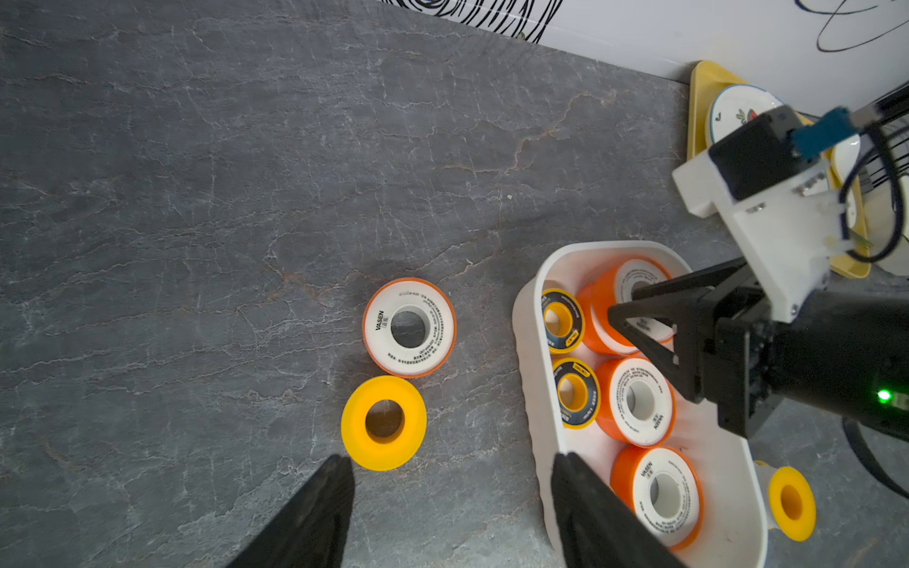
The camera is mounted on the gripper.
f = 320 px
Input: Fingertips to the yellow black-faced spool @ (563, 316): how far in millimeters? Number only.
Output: 219
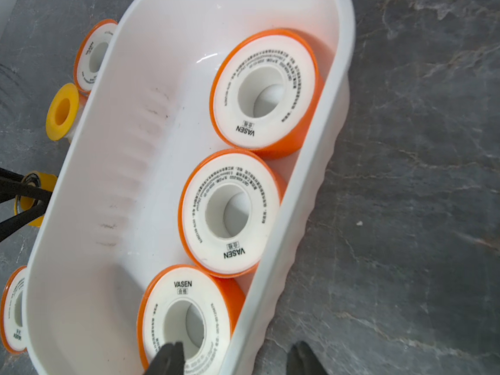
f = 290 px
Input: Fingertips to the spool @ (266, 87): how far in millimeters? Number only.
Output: 144
